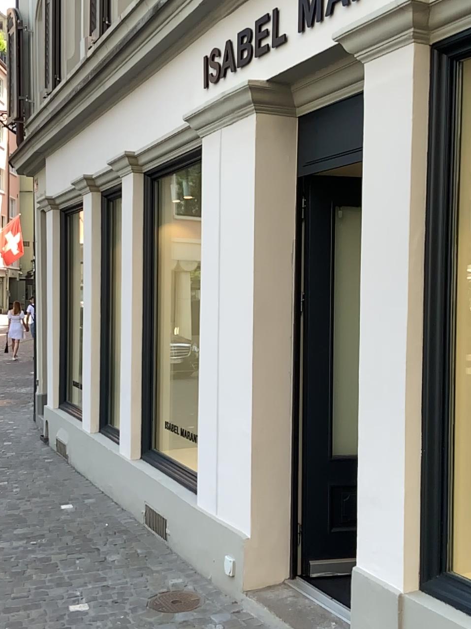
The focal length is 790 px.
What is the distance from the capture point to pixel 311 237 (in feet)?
13.8

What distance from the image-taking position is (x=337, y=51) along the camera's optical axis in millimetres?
3462

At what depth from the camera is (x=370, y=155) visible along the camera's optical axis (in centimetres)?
306

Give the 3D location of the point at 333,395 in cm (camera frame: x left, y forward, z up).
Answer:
(-52, 416, -43)

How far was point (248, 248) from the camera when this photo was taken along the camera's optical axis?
4123 mm

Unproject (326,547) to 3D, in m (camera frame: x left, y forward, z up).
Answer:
(-0.49, 4.20, -1.24)

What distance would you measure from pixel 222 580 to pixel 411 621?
1.59m

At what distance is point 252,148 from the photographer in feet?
13.5

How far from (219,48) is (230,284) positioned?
1.30 meters

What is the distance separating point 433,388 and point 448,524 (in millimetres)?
526

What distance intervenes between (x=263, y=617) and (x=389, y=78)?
255cm

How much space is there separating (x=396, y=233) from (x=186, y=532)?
8.30ft

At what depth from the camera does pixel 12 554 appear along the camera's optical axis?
485 centimetres

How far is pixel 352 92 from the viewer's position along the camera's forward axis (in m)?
3.72

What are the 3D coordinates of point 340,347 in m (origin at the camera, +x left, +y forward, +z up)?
(-0.56, 4.17, -0.18)

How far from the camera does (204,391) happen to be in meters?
4.64

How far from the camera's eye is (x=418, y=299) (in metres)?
2.94
